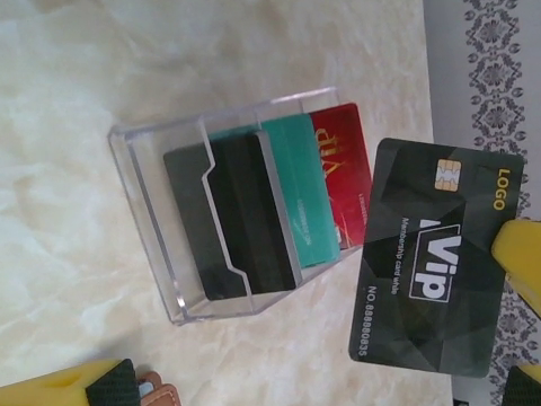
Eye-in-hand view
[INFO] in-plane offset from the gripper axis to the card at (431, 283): 0.04 m to the right and 0.02 m down
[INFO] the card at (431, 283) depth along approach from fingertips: 0.07 m
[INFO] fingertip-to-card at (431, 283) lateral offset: 0.04 m to the right
